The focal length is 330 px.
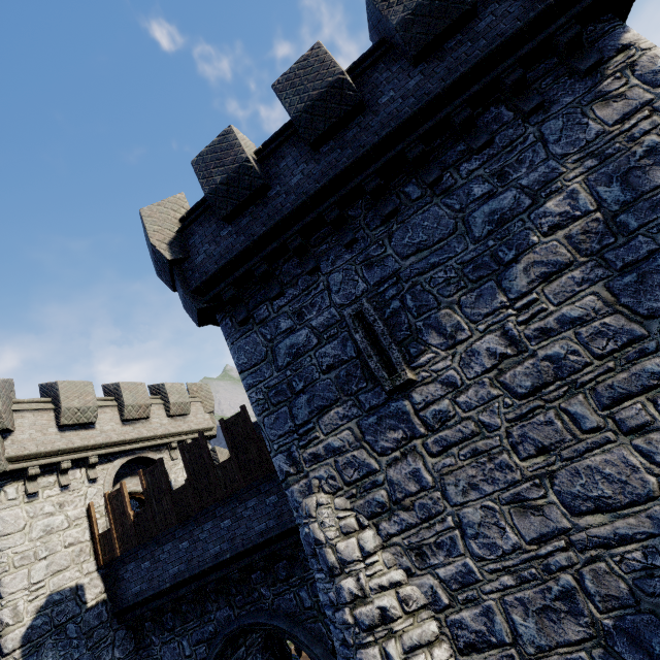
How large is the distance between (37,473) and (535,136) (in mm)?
17335

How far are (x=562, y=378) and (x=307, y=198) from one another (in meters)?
5.74

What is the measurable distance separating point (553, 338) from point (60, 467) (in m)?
16.2

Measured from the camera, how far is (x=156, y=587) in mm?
10977

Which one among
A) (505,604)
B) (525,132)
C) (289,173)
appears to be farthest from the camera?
(289,173)

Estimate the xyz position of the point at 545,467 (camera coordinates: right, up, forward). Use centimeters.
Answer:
(331, -212, 508)

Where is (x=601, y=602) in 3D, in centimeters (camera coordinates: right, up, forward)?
(377, -379, 458)

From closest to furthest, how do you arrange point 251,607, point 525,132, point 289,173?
1. point 525,132
2. point 289,173
3. point 251,607

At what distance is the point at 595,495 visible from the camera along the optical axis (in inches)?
189

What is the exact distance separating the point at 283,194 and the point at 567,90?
220 inches

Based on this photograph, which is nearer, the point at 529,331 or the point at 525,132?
the point at 529,331

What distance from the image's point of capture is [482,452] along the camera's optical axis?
214 inches

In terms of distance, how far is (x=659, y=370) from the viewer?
4.73m

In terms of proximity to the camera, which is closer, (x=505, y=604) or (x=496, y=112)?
(x=505, y=604)

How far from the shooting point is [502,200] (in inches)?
234

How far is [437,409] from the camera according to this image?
582cm

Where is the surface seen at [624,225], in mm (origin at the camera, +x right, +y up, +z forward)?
(4618, 1642, 5176)

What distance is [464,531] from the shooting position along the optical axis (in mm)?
5363

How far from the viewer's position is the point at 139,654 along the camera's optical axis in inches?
448

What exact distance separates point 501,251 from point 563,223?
101 cm

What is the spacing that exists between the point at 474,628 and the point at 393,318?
16.8ft

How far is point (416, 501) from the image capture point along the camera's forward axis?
572 cm

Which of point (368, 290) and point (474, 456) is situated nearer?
point (474, 456)
